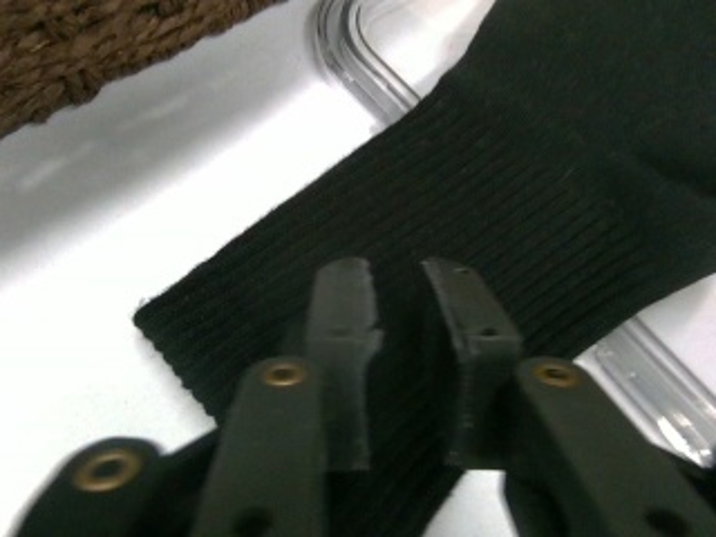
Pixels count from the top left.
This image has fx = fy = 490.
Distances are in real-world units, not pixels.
how far apart pixel column 491, row 204 and pixel column 513, row 296
Roughly is fine. Answer: 2 centimeters
Guess how far pixel column 491, row 204 is from the lens. Roughly is fine. Answer: 11 centimeters
What is the distance between the camera and pixel column 83, row 63? Roughly is fine. Answer: 11 centimeters
depth from camera for pixel column 265, row 323
Roughly is fine. Answer: 9 centimeters
Tell me the distance from the viewpoint to pixel column 385, row 374. Roughly is fine. Answer: 9 centimeters
Tell me: pixel column 258, row 406 or pixel column 513, row 296, which is nearer the camera? Answer: pixel column 258, row 406
